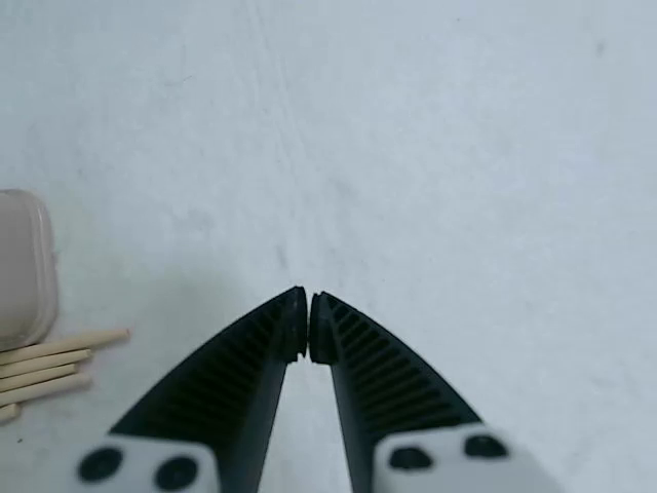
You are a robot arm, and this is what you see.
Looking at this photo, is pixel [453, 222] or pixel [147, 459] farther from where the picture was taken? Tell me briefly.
It's pixel [453, 222].
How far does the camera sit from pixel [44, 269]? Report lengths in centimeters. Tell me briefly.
It's roughly 20.9 cm from the lens.
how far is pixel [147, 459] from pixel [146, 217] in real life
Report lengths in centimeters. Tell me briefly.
Around 15.8 cm.
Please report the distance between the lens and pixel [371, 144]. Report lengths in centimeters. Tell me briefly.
The depth is 21.3 cm.
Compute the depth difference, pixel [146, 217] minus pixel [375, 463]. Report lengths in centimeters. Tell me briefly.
It's 14.1 cm deeper.
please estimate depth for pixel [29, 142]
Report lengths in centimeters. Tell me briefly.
Somewhere near 22.5 cm.
